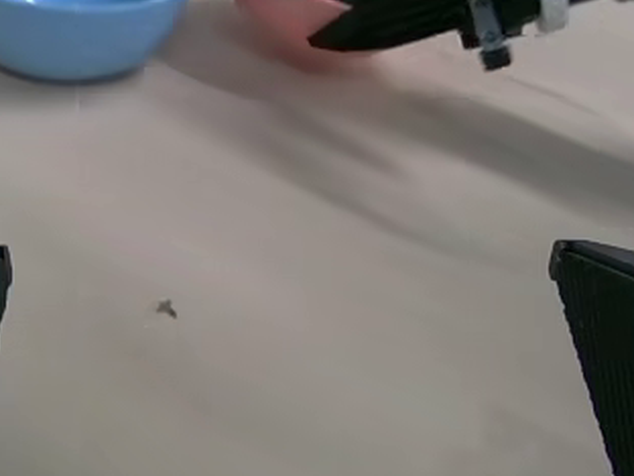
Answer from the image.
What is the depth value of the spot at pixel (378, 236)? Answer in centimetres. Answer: approx. 36.0 centimeters
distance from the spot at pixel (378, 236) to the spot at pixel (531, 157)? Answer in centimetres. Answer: approx. 12.9 centimeters
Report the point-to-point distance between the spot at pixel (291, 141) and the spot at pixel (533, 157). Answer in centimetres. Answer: approx. 13.3 centimeters
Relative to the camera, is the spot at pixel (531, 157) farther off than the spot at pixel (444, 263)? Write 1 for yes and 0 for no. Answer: 1
